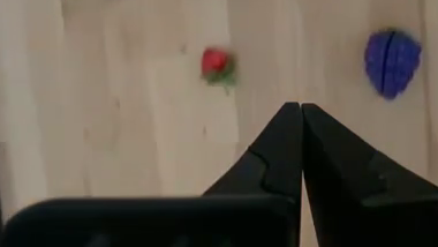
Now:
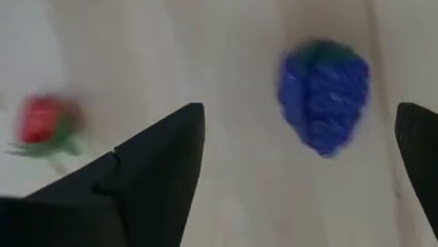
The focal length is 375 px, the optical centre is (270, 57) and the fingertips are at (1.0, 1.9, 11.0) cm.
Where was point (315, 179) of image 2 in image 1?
[377, 117]
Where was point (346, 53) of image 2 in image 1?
[408, 38]
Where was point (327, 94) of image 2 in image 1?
[397, 57]
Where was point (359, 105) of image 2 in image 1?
[413, 68]
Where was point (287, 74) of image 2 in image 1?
[372, 44]
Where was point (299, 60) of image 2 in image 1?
[381, 37]
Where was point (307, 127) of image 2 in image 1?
[382, 77]
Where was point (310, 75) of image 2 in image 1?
[390, 44]
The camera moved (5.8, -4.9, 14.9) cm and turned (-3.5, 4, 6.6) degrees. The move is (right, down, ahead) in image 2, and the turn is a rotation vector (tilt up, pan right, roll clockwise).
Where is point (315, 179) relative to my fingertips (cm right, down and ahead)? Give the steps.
Match in image 1: (377, 117)
Lens distortion: small
Corrected for the turn = (377, 117) rotated by (3.5, -4, -6.6) degrees = (353, 82)
Shift in y = 82 − 179 = -97 px
Pixels from centre = 82 − 57 = 25 px
Depth = (focal length × move down − pixels from centre × move ahead) ÷ shift = (375 × (-4.9) − 25 × 14.9) ÷ (-97) = (-1837.5 − 372.5) ÷ (-97) = -2210 ÷ (-97) = 22.8 cm
Right of the camera = (x − centre x) × depth ÷ focal length = (315 − 270) × 22.8 ÷ 375 = 2.7 cm
Down from the camera = (y − centre y) × depth ÷ focal length = (179 − 57) × 22.8 ÷ 375 = 7.4 cm
From the fingertips = (right, down, depth) − fingertips = (2.7, 7.4, 22.8) − (1.0, 1.9, 11.0) = (1.7, 5.5, 11.8) cm
Would closing now pinch that exact spot? no
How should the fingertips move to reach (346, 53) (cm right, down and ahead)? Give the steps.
Match in image 1: (408, 38)
Lens distortion: small
Corrected for the turn = (408, 38) rotated by (3.5, -4, -6.6) degrees = (375, 2)
Shift in y = 2 − 53 = -51 px
Pixels from centre = 2 − 57 = -55 px
Depth = (focal length × move down − pixels from centre × move ahead) ÷ shift = (375 × (-4.9) − (-55) × 14.9) ÷ (-51) = (-1837.5 − (-819.5)) ÷ (-51) = -1018 ÷ (-51) = 20.0 cm
Right of the camera = (x − centre x) × depth ÷ focal length = (346 − 270) × 20.0 ÷ 375 = 4.1 cm
Down from the camera = (y − centre y) × depth ÷ focal length = (53 − 57) × 20.0 ÷ 375 = -0.2 cm
From the fingertips = (right, down, depth) − fingertips = (4.1, -0.2, 20.0) − (1.0, 1.9, 11.0) = (3.1, -2.1, 9.0) cm
Would closing now pinch that exact spot? no
